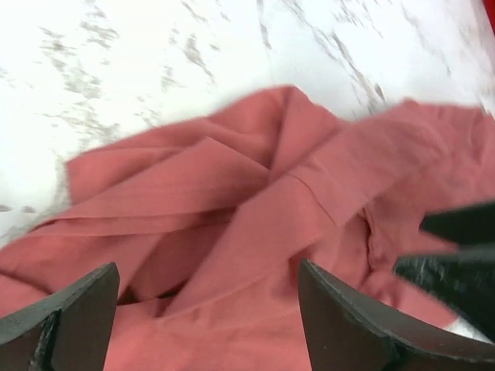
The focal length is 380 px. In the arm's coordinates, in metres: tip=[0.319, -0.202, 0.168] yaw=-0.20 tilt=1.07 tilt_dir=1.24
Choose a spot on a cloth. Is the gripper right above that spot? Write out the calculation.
Cloth: pixel (206, 207)
Spot straight below the gripper: (165, 282)
Offset right in the image: about 0.028 m
Offset up in the image: about 0.056 m
Image right, in the arm's axes = (cos(yaw), sin(yaw)) = (cos(-0.20), sin(-0.20)) = (0.980, -0.199)
Image up, in the arm's axes = (-sin(yaw), cos(yaw)) = (0.199, 0.980)
Move = offset right * image right + offset up * image up = 0.028 * (0.980, -0.199) + 0.056 * (0.199, 0.980) = (0.039, 0.049) m
New position = tip + move = (0.319, -0.202) + (0.039, 0.049) = (0.358, -0.153) m
Distance to move = sqrt(0.039^2 + 0.049^2) = 0.063 m
Lined up (within 0.02 m)? 0.063 >= 0.02, so no
